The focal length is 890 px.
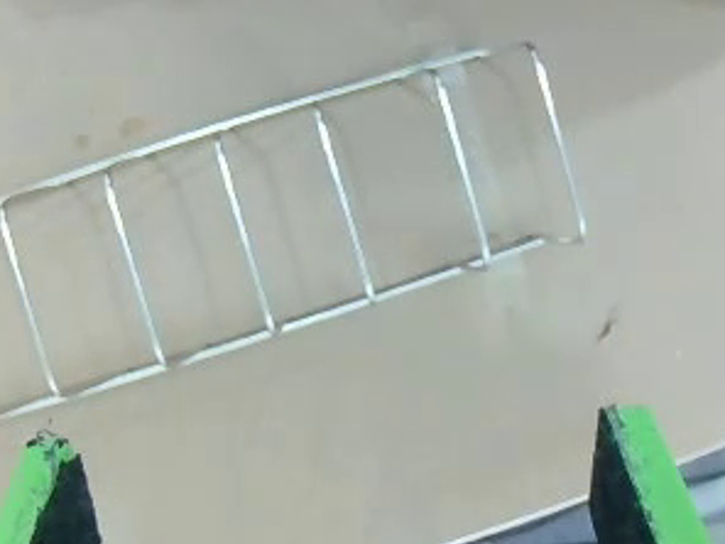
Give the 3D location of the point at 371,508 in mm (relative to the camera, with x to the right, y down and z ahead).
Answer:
(4, 106, 391)

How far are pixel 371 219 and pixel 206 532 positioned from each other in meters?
0.16

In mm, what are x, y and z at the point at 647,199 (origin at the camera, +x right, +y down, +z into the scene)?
(128, -32, 384)

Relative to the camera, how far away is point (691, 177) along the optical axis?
15.13 inches

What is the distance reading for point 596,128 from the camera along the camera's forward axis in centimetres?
38.0

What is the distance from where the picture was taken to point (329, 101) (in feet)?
1.23

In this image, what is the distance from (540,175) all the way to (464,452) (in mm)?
127

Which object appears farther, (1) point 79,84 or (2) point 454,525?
(2) point 454,525

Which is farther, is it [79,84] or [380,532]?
[380,532]

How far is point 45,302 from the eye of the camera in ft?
1.24

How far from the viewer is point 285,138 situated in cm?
37.4

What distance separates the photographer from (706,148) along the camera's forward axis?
15.09 inches

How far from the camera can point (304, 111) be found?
37.4 cm

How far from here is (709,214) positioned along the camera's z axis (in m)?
0.39

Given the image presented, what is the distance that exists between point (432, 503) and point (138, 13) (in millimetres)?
253

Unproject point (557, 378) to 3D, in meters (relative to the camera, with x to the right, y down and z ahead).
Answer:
(0.087, 0.048, 0.390)

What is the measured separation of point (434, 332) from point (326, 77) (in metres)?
0.12

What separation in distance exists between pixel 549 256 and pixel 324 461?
13.4cm

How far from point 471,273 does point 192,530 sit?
171 mm

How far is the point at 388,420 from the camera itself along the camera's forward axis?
388 millimetres
